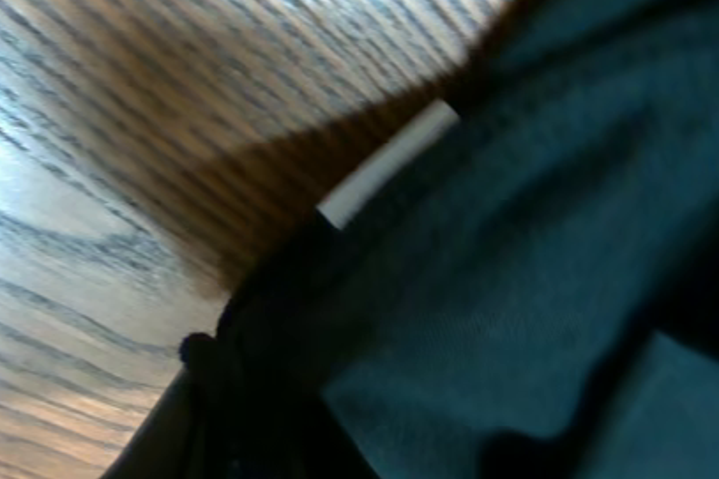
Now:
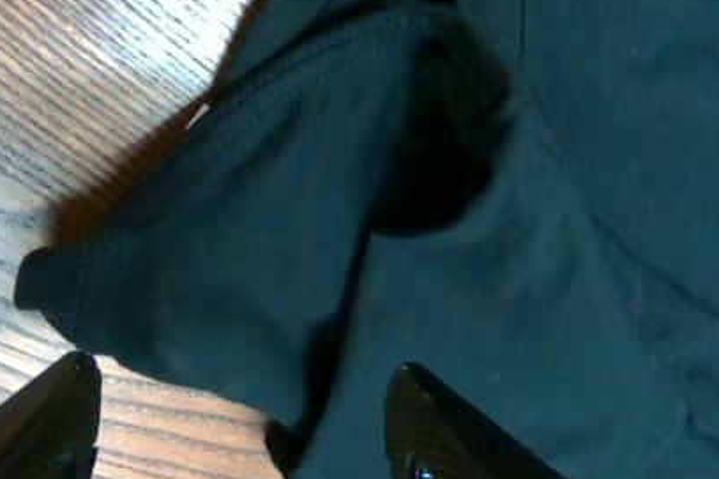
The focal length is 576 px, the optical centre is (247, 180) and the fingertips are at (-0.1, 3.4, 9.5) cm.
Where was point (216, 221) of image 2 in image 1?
[439, 311]
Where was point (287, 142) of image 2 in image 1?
[598, 190]
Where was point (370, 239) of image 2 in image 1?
[650, 338]
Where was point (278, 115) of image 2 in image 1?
[588, 137]
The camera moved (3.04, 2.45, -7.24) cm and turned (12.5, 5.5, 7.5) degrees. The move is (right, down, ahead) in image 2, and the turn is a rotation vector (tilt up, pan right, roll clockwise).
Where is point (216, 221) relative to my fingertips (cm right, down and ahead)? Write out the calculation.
In image 1: (439, 311)
Lens distortion: small
Corrected for the turn = (439, 311) rotated by (-12.5, -5.5, -7.5) degrees = (415, 421)
Shift in y = 421 − 221 = 200 px
Pixels from centre = 421 − 180 = 241 px
Depth = (focal length × move down − pixels from centre × move ahead) ÷ shift = (576 × 2.45 − 241 × (-7.24)) ÷ 200 = (1411.2 − (-1744.84)) ÷ 200 = 3156.04 ÷ 200 = 15.8 cm
Right of the camera = (x − centre x) × depth ÷ focal length = (216 − 247) × 15.8 ÷ 576 = -0.9 cm
Down from the camera = (y − centre y) × depth ÷ focal length = (221 − 180) × 15.8 ÷ 576 = 1.1 cm
From the fingertips = (right, down, depth) − fingertips = (-0.9, 1.1, 15.8) − (-0.1, 3.4, 9.5) = (-0.8, -2.3, 6.3) cm
Would closing now pinch that exact spot? no
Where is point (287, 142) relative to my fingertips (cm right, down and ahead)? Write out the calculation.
In image 1: (598, 190)
Lens distortion: small
Corrected for the turn = (598, 190) rotated by (-12.5, -5.5, -7.5) degrees = (538, 272)
Shift in x = 538 − 287 = 251 px
Pixels from centre = 538 − 247 = 291 px
Depth = (focal length × move right − pixels from centre × move ahead) ÷ shift = (576 × 3.04 − 291 × (-7.24)) ÷ 251 = (1751.04 − (-2106.84)) ÷ 251 = 3857.88 ÷ 251 = 15.4 cm
Right of the camera = (x − centre x) × depth ÷ focal length = (287 − 247) × 15.4 ÷ 576 = 1.1 cm
Down from the camera = (y − centre y) × depth ÷ focal length = (142 − 180) × 15.4 ÷ 576 = -1.0 cm
From the fingertips = (right, down, depth) − fingertips = (1.1, -1.0, 15.4) − (-0.1, 3.4, 9.5) = (1.2, -4.4, 5.9) cm
Would closing now pinch that exact spot? no
